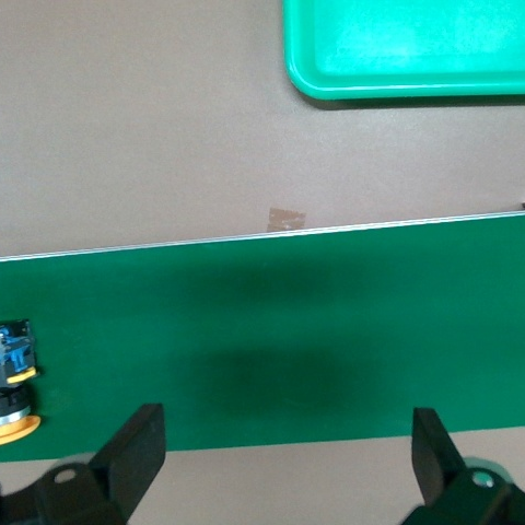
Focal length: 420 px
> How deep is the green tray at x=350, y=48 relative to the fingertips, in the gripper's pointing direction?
Approximately 0.180 meters.
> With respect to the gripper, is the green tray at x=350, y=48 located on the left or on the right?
Right.
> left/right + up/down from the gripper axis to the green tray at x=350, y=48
Right 0.036 meters and up 0.204 meters.
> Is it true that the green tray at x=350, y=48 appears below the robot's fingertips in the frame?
No.
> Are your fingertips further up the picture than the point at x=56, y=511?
Yes.
